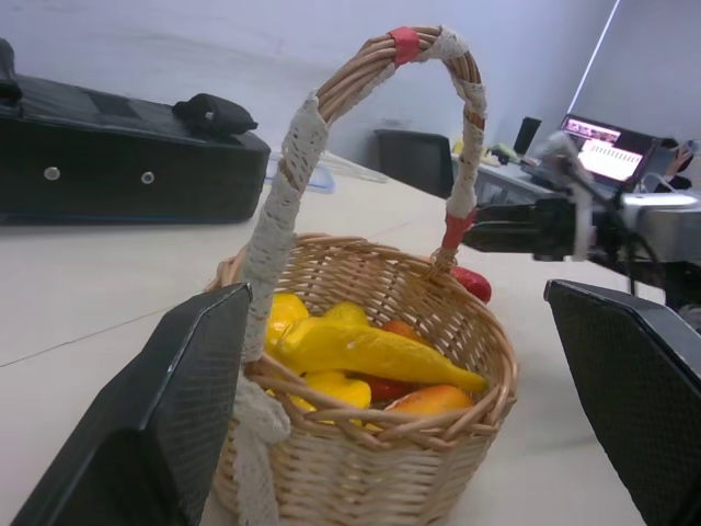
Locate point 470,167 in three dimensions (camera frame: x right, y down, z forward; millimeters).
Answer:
(72, -59, 259)

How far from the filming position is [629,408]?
0.232 feet

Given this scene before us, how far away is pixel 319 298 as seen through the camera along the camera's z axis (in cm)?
35.3

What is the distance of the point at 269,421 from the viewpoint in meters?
0.163

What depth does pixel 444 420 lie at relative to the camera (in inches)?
7.09

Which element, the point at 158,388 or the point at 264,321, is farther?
the point at 264,321

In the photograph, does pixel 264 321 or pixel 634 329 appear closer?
pixel 634 329

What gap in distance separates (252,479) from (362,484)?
0.157ft

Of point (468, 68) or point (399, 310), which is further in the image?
point (399, 310)

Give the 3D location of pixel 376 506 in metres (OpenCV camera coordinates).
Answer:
(0.012, 0.107, 0.190)

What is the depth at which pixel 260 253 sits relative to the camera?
153 millimetres

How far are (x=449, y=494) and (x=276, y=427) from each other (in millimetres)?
106

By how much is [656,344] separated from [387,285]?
10.96 inches

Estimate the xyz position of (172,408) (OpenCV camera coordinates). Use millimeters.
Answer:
(-25, 20, 61)

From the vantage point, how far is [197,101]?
22.44 inches

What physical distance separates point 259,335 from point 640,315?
0.420ft

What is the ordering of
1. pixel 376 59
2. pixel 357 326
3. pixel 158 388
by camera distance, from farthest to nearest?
pixel 357 326 > pixel 376 59 > pixel 158 388

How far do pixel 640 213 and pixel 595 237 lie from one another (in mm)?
34

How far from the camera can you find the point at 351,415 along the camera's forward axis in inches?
6.67

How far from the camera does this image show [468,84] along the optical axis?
0.719 ft

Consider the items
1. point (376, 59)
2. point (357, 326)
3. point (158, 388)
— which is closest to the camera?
point (158, 388)

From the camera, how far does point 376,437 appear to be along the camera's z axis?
0.172 meters

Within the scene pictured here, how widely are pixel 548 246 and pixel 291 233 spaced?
273mm
